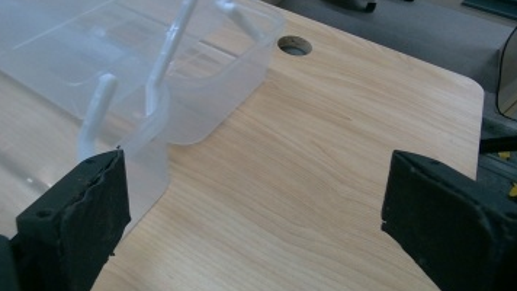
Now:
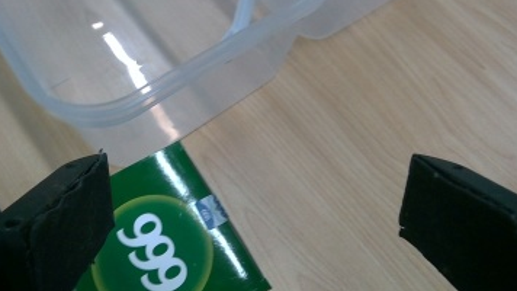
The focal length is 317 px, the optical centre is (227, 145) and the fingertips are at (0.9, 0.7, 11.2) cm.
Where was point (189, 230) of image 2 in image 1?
out of view
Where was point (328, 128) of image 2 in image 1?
[231, 219]
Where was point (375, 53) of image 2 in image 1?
[255, 136]
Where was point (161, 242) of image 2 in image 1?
out of view
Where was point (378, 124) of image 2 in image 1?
[276, 198]
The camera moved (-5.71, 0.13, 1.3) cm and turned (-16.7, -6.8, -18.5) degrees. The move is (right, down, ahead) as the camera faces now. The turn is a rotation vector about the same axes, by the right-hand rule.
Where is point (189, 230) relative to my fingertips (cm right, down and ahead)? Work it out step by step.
Match in image 1: out of view, so can't triangulate
Estimated depth ≈ 14.8 cm
Right of the camera = (x − centre x) × depth ÷ focal length = (189 − 227) × 14.8 ÷ 317 = -1.8 cm
Down from the camera = (y − centre y) × depth ÷ focal length = (230 − 145) × 14.8 ÷ 317 = 4.0 cm
From the fingertips = (right, down, depth) − fingertips = (-1.8, 4.0, 14.8) − (0.9, 0.7, 11.2) = (-2.7, 3.3, 3.6) cm
Would the fingertips close on that exact spot? no
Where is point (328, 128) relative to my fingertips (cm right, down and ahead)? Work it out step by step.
Match in image 1: (231, 219)
Lens distortion: small
With the camera's turn undone = (231, 219) rotated by (16.7, 6.8, 18.5) degrees = (259, 130)
Disparity in x = 259 − 328 = -69 px
Pixels from centre = 259 − 227 = 32 px
Depth = (focal length × move right − pixels from centre × move ahead) ÷ disparity = (317 × (-5.71) − 32 × 1.3) ÷ (-69) = (-1810.07 − 41.6) ÷ (-69) = -1851.67 ÷ (-69) = 26.8 cm
Right of the camera = (x − centre x) × depth ÷ focal length = (328 − 227) × 26.8 ÷ 317 = 8.5 cm
Down from the camera = (y − centre y) × depth ÷ focal length = (128 − 145) × 26.8 ÷ 317 = -1.4 cm
From the fingertips = (right, down, depth) − fingertips = (8.5, -1.4, 26.8) − (0.9, 0.7, 11.2) = (7.6, -2.1, 15.6) cm
Would the fingertips close on that exact spot? no
